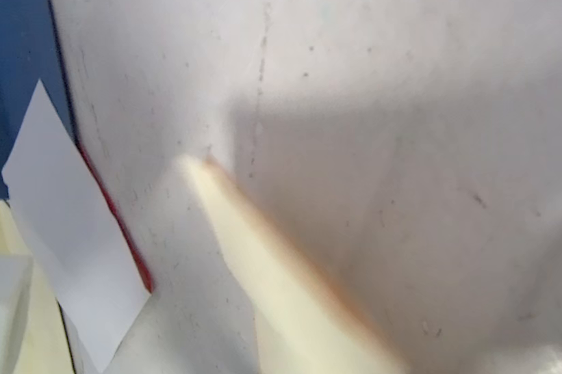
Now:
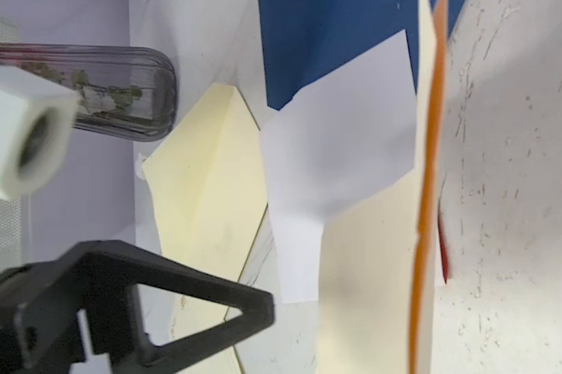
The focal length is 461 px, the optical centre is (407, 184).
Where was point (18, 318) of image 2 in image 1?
moved
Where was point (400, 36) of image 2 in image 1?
[41, 92]
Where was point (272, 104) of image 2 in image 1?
out of view
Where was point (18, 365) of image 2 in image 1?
moved
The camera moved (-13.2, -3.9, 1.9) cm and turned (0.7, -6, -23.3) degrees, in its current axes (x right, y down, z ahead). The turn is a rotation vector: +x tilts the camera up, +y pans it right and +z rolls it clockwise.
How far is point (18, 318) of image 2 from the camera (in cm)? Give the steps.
In image 1: it moved, so can't triangulate
Depth by eye ≈ 14.9 cm
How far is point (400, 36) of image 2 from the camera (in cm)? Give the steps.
In image 1: (41, 92)
Lens distortion: small, but non-square pixels can throw off triangulation
Depth by eye ≈ 24.7 cm
